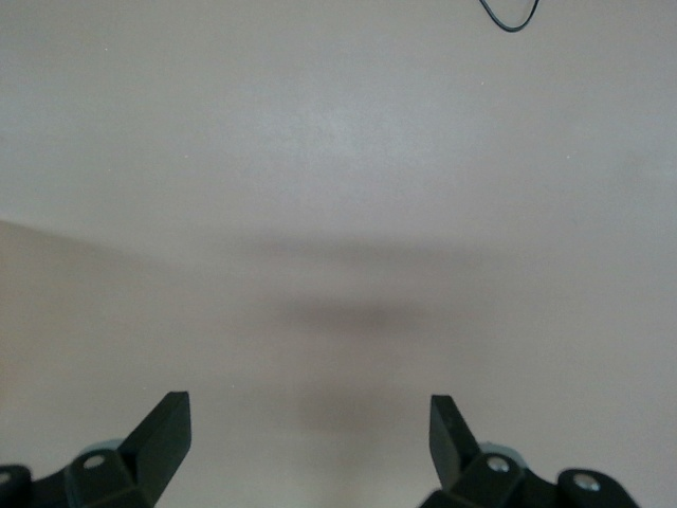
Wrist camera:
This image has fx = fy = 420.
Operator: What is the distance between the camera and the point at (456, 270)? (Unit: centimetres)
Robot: It's roughly 57.7 centimetres from the lens.
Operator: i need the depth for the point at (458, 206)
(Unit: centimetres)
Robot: 55.9 centimetres or so.
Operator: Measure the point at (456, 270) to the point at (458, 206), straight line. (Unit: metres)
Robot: About 0.087 metres apart.
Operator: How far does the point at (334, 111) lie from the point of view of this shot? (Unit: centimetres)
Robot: 53.7 centimetres or so.
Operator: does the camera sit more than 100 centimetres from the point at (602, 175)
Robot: nope
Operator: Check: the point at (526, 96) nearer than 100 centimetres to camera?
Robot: yep
